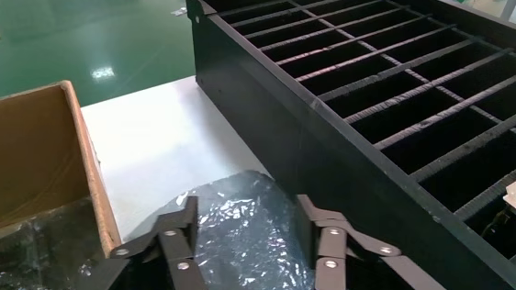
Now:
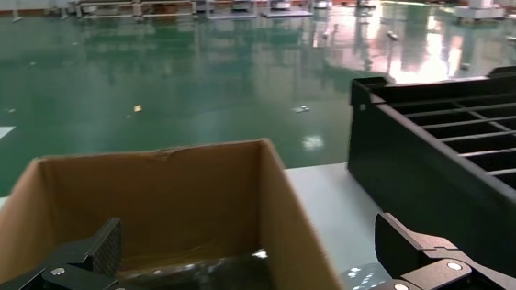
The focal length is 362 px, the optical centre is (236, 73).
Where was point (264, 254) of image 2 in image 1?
hidden
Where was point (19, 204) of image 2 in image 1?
out of view
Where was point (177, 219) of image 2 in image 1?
out of view
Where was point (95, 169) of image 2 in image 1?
out of view
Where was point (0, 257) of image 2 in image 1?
out of view
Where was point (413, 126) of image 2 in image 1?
[239, 36]
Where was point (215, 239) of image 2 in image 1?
[41, 192]
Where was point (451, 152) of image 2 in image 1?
[267, 62]
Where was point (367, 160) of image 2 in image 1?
[209, 72]
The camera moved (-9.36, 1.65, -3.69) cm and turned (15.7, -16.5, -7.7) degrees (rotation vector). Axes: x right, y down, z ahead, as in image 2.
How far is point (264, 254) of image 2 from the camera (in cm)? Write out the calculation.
Same point in image 1: hidden, so can't triangulate
Depth: about 41.2 cm
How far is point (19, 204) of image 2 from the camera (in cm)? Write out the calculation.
Same point in image 1: out of view, so can't triangulate
Depth: about 31.1 cm
